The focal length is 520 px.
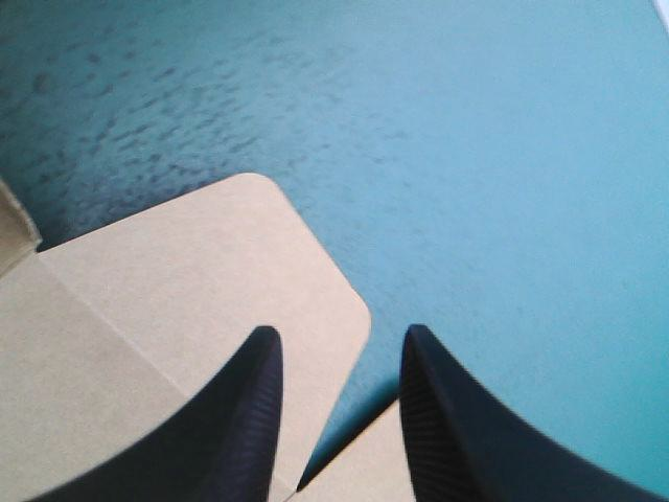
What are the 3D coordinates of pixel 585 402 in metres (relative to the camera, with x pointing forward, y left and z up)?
(0.363, -0.176, -0.122)

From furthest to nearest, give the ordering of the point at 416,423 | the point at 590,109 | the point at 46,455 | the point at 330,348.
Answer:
1. the point at 590,109
2. the point at 330,348
3. the point at 46,455
4. the point at 416,423

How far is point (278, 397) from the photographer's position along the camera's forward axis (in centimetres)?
11.1

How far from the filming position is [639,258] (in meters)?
0.373

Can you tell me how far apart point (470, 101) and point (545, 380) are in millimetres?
192

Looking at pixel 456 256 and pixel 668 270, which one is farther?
pixel 668 270

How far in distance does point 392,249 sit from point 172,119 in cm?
14.0

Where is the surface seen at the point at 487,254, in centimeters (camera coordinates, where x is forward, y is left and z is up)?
(32.8, -9.8, -1.8)

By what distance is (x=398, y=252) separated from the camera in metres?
0.306

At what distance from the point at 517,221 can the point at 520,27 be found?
0.119m

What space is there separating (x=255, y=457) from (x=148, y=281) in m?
0.169

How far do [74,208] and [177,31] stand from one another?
9.6 centimetres

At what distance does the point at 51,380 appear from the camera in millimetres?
226

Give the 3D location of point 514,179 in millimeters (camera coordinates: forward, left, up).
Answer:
(330, -115, 30)

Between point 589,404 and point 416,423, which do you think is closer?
point 416,423

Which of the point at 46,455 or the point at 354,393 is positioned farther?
the point at 354,393

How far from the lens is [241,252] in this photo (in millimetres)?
265

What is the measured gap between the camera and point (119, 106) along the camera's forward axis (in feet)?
0.796

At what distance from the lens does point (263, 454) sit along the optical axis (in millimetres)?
97

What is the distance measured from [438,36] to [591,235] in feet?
0.569

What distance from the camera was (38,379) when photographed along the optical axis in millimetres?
224

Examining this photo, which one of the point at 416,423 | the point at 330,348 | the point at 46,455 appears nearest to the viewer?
the point at 416,423

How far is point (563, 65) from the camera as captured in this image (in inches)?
13.19
